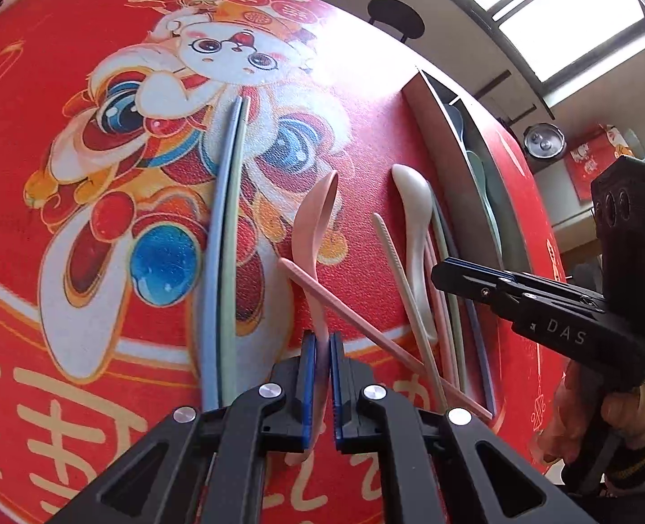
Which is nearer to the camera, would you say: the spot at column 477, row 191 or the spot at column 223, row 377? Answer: spot at column 223, row 377
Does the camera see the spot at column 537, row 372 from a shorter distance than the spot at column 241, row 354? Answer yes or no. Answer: no
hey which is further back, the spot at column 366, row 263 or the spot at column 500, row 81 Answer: spot at column 500, row 81
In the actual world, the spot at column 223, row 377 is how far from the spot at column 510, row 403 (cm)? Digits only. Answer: 28.2
